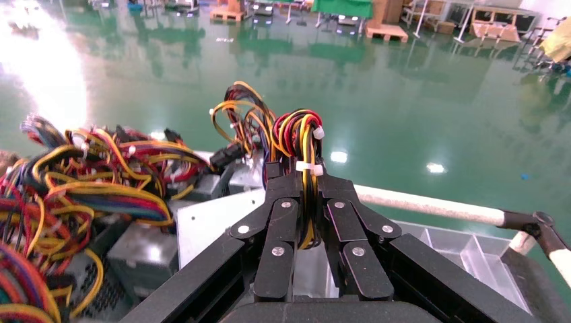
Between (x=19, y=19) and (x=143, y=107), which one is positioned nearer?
(x=143, y=107)

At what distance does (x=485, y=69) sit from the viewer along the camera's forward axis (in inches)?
167.27

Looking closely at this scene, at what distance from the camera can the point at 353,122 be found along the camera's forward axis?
2.677 m

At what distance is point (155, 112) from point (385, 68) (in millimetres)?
2926

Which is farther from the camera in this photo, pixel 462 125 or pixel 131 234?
pixel 462 125

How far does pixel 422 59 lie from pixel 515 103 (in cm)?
152.9

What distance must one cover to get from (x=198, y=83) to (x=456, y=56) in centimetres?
410.5

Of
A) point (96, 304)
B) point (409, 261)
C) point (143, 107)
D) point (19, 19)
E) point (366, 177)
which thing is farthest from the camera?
point (19, 19)

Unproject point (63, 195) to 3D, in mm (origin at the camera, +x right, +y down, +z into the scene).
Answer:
(-160, 22, 208)

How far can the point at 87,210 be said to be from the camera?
0.213 meters

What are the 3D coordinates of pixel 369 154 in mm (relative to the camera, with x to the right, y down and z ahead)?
(631, -78, 2268)

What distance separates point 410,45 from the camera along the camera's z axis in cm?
503.5

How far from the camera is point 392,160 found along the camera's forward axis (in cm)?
221.8

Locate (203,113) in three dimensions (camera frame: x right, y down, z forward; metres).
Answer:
(-0.742, -0.450, 2.576)

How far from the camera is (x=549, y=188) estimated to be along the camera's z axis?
6.739ft

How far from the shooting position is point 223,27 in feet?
15.975

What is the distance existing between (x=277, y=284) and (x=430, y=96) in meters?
3.660

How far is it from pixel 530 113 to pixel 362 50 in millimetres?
2352

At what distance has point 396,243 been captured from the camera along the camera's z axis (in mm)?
94

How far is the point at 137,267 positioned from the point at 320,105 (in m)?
2.732

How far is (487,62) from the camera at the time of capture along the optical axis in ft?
14.965

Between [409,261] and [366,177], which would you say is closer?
[409,261]

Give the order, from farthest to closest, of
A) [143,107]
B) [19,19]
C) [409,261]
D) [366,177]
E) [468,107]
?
1. [19,19]
2. [468,107]
3. [143,107]
4. [366,177]
5. [409,261]
